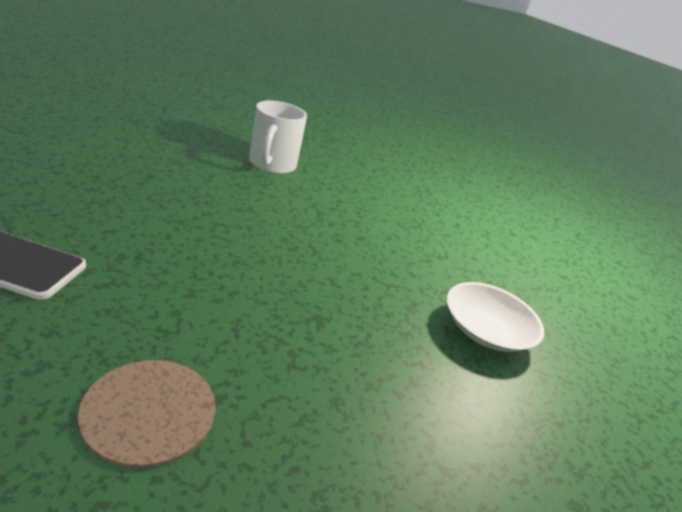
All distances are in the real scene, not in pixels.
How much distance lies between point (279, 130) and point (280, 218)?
6.27 inches

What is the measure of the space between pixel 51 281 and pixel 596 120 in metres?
1.748

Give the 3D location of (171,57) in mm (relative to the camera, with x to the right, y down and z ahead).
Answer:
(-396, -463, 1206)

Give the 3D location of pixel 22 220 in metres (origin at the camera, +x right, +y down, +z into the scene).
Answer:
(-0.354, -0.040, 0.576)

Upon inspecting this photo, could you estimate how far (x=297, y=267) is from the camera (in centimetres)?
62.5

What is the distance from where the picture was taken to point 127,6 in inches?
59.49

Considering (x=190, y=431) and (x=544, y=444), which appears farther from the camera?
(x=544, y=444)

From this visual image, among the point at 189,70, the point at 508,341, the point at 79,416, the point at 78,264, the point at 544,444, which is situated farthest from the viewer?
the point at 189,70

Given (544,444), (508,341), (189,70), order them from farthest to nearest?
(189,70) → (508,341) → (544,444)

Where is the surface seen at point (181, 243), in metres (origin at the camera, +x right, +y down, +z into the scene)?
(-0.188, -0.014, 0.609)

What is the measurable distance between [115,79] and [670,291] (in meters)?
1.048

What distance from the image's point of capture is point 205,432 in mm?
404

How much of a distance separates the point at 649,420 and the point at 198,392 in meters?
0.460

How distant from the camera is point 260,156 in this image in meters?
0.817

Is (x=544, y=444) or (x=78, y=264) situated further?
(x=78, y=264)

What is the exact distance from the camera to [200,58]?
125.6 cm

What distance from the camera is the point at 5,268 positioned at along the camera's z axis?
49.6 cm

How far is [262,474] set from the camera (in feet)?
1.282

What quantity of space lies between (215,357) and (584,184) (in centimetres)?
96.9

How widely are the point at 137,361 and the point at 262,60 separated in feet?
3.627

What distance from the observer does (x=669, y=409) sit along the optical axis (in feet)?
1.861

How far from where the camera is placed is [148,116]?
892 mm

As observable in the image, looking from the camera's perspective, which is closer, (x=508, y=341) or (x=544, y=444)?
(x=544, y=444)
